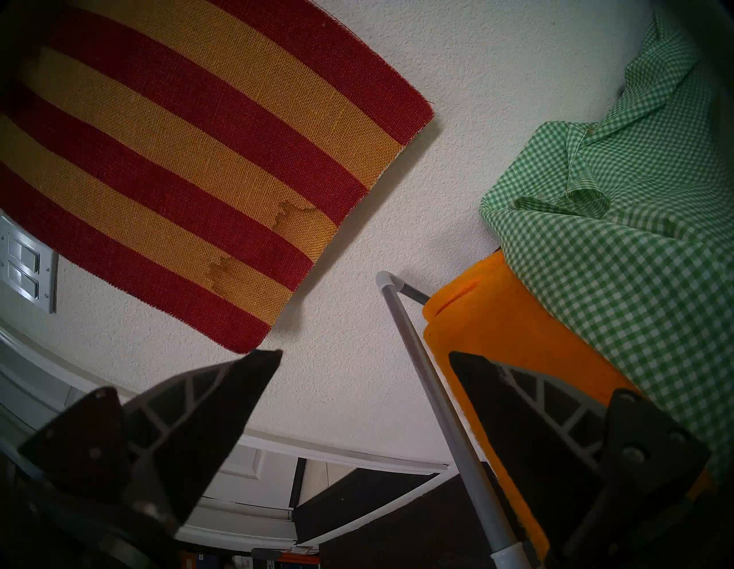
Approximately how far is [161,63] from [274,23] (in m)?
0.102

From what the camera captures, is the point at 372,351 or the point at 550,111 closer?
the point at 550,111

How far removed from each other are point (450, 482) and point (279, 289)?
0.842 meters

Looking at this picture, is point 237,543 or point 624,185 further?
point 237,543

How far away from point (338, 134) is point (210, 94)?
11.6 centimetres

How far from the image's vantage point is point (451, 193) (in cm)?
30.7

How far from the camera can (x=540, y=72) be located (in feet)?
0.803

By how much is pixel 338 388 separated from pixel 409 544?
0.779 metres

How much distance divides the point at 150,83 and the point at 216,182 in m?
0.105

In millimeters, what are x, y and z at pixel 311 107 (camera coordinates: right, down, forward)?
(-47, -155, 232)

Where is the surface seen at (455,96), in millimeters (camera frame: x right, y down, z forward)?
(88, -182, 252)

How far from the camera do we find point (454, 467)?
2.419ft

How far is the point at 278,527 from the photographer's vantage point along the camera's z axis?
1039 mm

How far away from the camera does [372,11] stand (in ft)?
0.663

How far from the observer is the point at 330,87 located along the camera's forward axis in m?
0.225

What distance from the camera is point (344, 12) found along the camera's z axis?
0.200 meters

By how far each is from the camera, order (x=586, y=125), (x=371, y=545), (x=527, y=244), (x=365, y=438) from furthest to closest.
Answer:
(x=371, y=545) > (x=365, y=438) > (x=586, y=125) > (x=527, y=244)

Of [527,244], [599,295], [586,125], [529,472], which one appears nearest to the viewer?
[529,472]

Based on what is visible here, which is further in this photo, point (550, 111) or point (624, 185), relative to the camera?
point (550, 111)

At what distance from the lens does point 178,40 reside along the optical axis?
178mm

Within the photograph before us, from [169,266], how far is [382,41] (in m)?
0.300

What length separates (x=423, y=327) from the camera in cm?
40.8

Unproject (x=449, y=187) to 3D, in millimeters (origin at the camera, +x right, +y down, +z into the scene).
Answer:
(93, -106, 303)
